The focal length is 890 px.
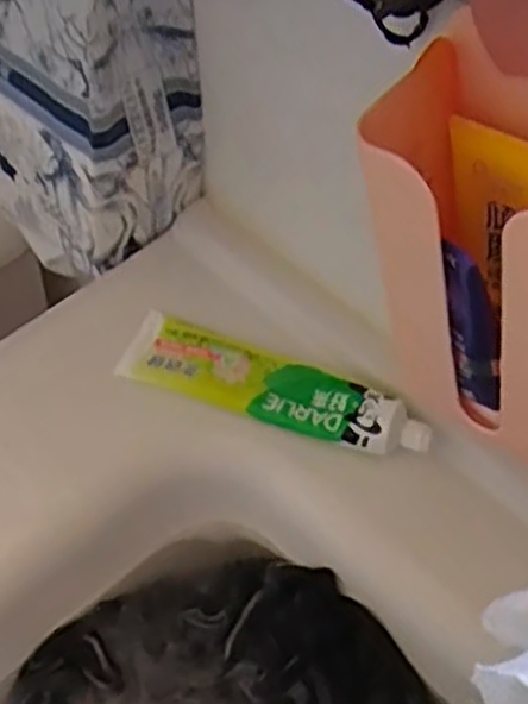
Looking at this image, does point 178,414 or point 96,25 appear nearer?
point 96,25

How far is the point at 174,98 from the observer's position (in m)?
0.595

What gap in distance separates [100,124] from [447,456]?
298 millimetres

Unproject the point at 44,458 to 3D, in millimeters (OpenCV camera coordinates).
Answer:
(-135, 66, 559)

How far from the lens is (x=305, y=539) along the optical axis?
22.88 inches

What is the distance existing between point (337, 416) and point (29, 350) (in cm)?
20.8

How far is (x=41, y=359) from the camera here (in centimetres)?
58.9

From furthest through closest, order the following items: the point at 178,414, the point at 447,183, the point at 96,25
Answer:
the point at 178,414
the point at 96,25
the point at 447,183

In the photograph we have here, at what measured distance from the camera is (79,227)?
2.026ft

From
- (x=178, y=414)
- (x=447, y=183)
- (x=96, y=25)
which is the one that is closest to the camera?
(x=447, y=183)

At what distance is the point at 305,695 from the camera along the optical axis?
1.722 feet

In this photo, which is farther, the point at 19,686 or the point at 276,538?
the point at 276,538

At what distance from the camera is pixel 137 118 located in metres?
0.576

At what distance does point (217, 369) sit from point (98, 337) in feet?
0.286

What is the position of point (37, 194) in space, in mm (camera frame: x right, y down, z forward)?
(-163, -114, 647)

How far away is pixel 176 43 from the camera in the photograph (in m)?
0.575

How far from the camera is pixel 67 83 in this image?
559 millimetres

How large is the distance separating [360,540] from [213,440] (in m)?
0.116

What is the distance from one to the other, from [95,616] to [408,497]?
20.6cm

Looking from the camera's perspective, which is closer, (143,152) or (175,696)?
(175,696)

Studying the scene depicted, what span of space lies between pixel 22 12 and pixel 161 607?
1.254 feet

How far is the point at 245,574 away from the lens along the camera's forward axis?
575mm

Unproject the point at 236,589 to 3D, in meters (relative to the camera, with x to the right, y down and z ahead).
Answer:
(-0.017, 0.150, 0.567)
